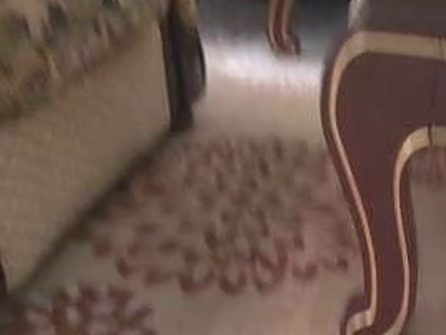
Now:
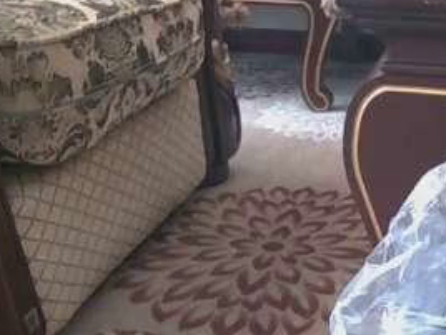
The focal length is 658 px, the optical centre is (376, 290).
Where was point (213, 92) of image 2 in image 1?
[178, 37]
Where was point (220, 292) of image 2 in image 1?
[187, 246]
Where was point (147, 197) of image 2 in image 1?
[108, 146]
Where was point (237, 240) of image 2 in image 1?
[203, 193]
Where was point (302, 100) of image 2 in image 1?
[268, 46]
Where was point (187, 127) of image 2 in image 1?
[150, 73]
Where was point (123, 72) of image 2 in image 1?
[85, 13]
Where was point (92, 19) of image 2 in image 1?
out of view
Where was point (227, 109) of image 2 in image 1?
[191, 55]
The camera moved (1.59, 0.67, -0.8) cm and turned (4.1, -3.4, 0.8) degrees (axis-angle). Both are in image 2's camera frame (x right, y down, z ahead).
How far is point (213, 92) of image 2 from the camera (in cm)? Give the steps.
In image 1: (178, 37)
Lens distortion: small
Corrected for the turn = (178, 37) rotated by (-4.1, 3.4, -0.8) degrees = (221, 96)
Parallax in x = 221 − 213 = 8 px, too small to triangulate
Depth by eye ≈ 135.5 cm
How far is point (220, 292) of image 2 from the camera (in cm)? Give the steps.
In image 1: (187, 246)
Lens distortion: small
Corrected for the turn = (187, 246) rotated by (-4.1, 3.4, -0.8) degrees = (229, 296)
Parallax in x = 229 − 220 = 9 px, too small to triangulate
Depth by eye ≈ 109.3 cm
